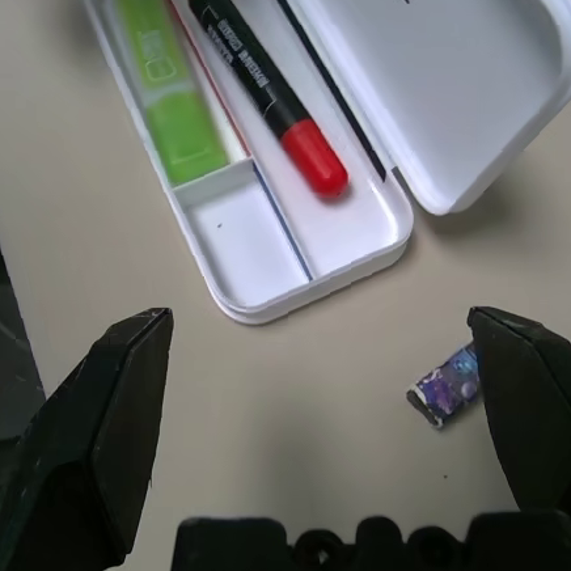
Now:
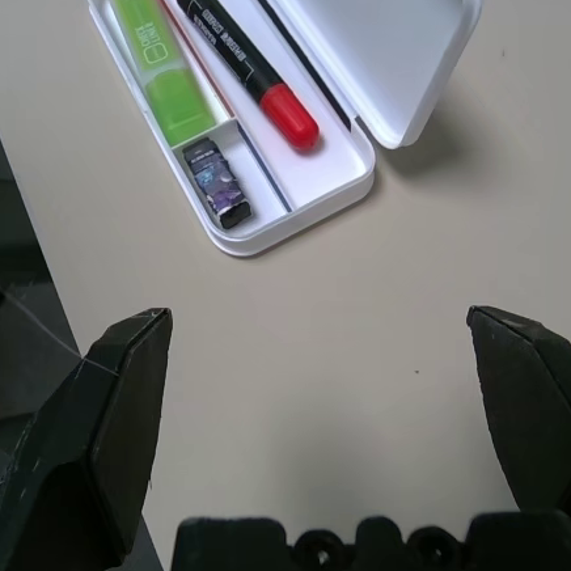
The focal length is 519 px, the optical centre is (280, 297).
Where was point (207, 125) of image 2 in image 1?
[218, 163]
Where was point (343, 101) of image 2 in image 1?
[380, 148]
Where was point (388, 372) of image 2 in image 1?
[413, 478]
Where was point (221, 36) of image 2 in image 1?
[240, 54]
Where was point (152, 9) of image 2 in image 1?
[159, 14]
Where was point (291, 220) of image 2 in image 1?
[311, 289]
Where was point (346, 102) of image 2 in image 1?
[383, 150]
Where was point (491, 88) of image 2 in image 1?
[548, 138]
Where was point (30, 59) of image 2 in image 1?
[14, 63]
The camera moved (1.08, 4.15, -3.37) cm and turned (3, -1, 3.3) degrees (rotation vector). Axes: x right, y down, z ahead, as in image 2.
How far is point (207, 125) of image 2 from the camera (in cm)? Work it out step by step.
In image 1: (218, 163)
Lens distortion: small
Corrected for the turn = (218, 163) rotated by (-3, 1, -3.3) degrees = (221, 195)
Disparity in y = 195 − 125 = 70 px
Pixels from centre = 195 − 297 = -102 px
Depth = (focal length × move down − pixels from centre × move ahead) / disparity = (519 × 4.15 − (-102) × (-3.37)) / 70 = (2153.85 − 343.74) / 70 = 1810.11 / 70 = 25.9 cm
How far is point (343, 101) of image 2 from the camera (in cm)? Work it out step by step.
In image 1: (380, 148)
Lens distortion: small
Corrected for the turn = (380, 148) rotated by (-3, 1, -3.3) degrees = (380, 171)
Disparity in y = 171 − 101 = 70 px
Pixels from centre = 171 − 297 = -126 px
Depth = (focal length × move down − pixels from centre × move ahead) / disparity = (519 × 4.15 − (-126) × (-3.37)) / 70 = (2153.85 − 424.62) / 70 = 1729.23 / 70 = 24.7 cm
